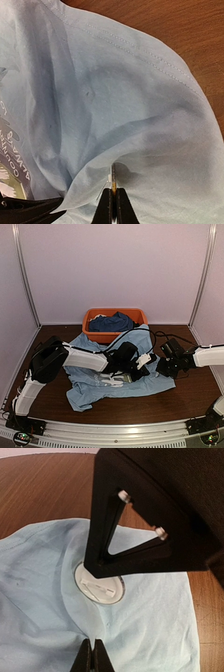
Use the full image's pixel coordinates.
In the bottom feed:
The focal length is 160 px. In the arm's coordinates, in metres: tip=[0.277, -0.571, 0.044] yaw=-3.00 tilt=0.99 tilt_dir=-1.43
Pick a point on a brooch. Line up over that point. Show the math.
Brooch: pixel (101, 590)
Spot straight below the gripper: (92, 647)
Gap right in the picture ≈ 0.006 m
Gap up in the picture ≈ 0.045 m
Picture right, in the arm's axes = (cos(yaw), sin(yaw)) = (cos(-3.00), sin(-3.00)) = (-0.990, -0.141)
Picture up, in the arm's axes = (-sin(yaw), cos(yaw)) = (0.141, -0.990)
Move = gap right * picture right + gap up * picture up = 0.006 * (-0.990, -0.141) + 0.045 * (0.141, -0.990) = (0.000, -0.045) m
Goal = tip + move = (0.277, -0.571) + (0.000, -0.045) = (0.277, -0.616) m
Distance to move = sqrt(0.000^2 + (-0.045)^2) = 0.045 m
Lined up already (within 0.02 m)? 0.045 >= 0.02, so no
